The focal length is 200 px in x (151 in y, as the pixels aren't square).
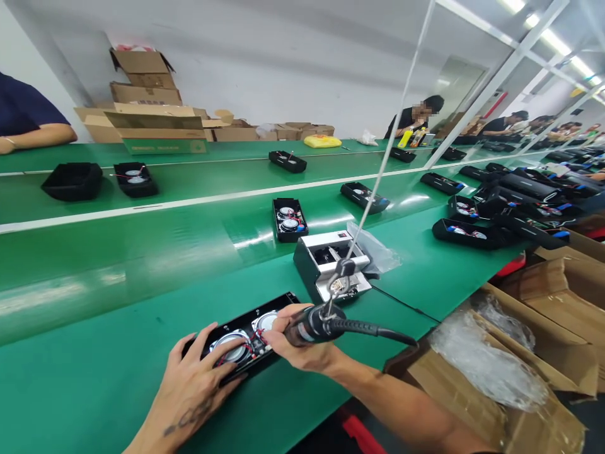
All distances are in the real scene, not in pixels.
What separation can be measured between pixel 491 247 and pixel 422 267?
34.9cm

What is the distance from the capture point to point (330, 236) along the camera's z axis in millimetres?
467

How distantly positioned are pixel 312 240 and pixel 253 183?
701mm

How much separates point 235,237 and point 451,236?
0.777 metres

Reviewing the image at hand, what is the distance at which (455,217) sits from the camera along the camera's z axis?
0.813 m

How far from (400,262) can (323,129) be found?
3317 millimetres

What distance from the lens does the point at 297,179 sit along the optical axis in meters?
1.090

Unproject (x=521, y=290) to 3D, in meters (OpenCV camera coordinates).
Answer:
(1.216, 0.464, 1.028)

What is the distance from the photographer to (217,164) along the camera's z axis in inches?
40.66

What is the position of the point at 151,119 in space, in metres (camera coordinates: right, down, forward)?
(-0.642, -0.608, 0.877)

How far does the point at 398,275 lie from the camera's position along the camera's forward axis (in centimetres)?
57.7

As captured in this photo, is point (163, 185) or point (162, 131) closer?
point (163, 185)

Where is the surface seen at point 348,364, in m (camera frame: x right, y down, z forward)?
(0.064, 0.254, 0.274)

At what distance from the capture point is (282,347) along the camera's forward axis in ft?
0.769

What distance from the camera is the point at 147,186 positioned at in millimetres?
762

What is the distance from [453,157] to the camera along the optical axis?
159.6cm

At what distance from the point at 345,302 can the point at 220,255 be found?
38.4 centimetres

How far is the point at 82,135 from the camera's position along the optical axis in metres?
1.749

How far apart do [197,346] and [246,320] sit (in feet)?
0.338
